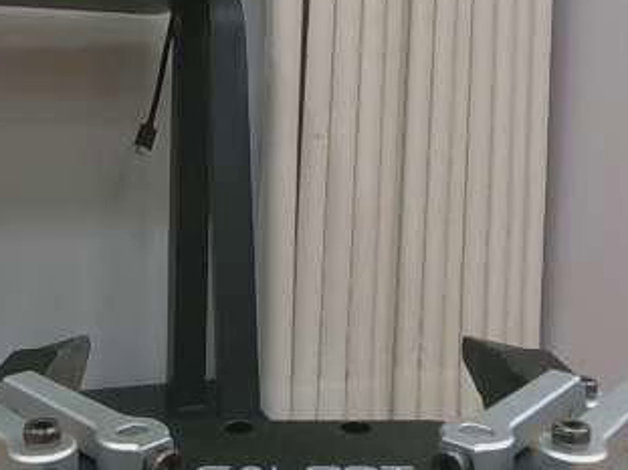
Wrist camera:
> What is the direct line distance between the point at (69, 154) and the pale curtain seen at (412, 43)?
44.8 cm
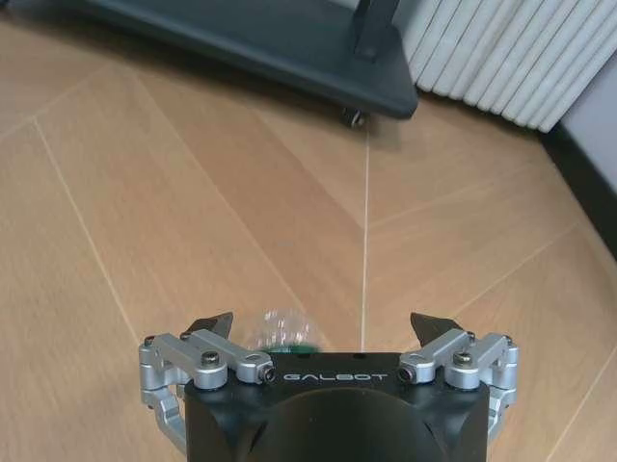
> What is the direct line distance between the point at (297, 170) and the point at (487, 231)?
29.1 cm
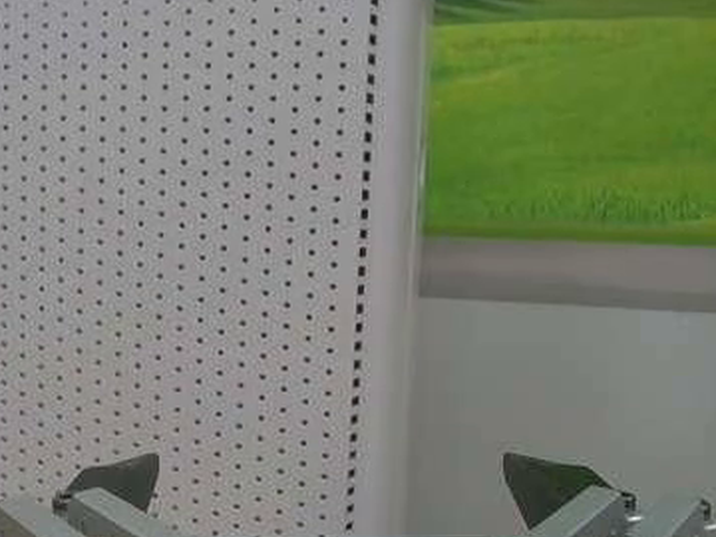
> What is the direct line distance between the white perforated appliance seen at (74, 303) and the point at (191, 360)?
10.7 cm
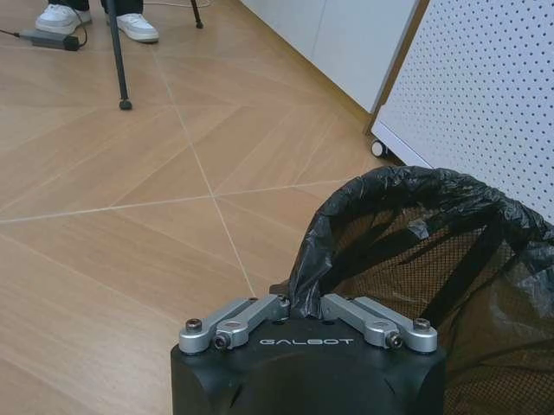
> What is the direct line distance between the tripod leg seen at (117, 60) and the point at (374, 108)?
72.4 cm
